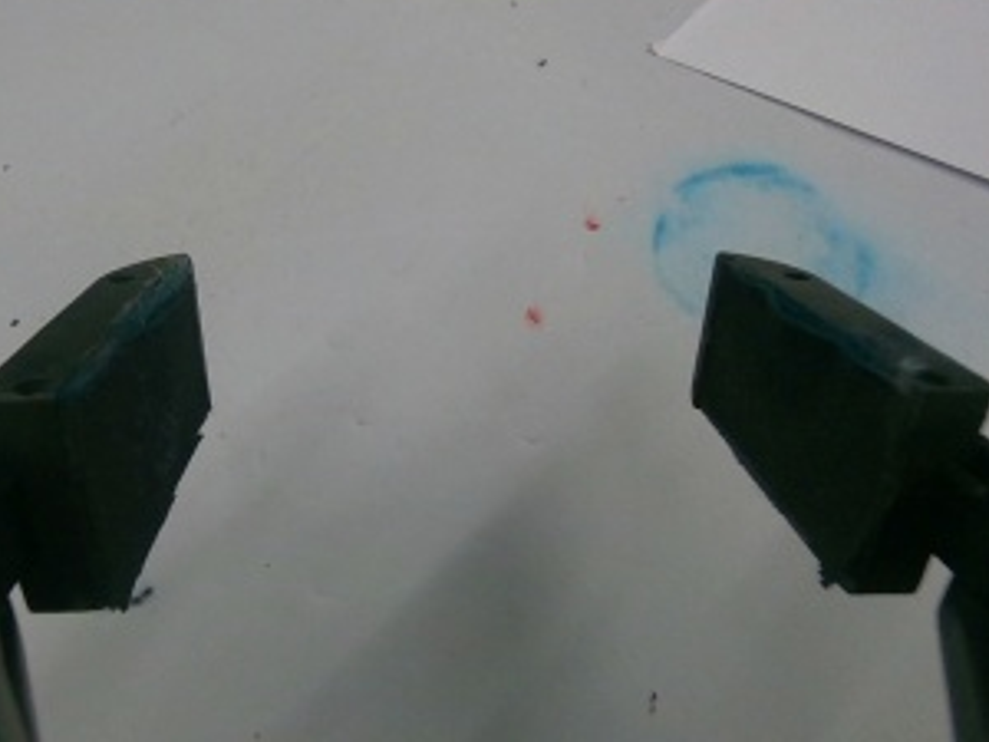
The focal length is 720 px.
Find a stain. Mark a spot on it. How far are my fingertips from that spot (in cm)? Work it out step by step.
Where the fingertips would meet: pixel (447, 315), depth ≈ 10.8 cm
Stain: pixel (746, 206), depth ≈ 16.7 cm
Ahead = object depth - fingertip depth = 16.7 - 10.8 = 5.9 cm
Right of the fingertips ≈ 7.3 cm
Down from the fingertips ≈ -2.8 cm
Total distance = √(ahead² + right² + down²) = √(5.9² + 7.3² + (-2.8)²) = 9.8 cm
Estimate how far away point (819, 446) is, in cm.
8.5
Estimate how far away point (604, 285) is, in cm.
16.2
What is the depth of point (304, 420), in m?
0.16
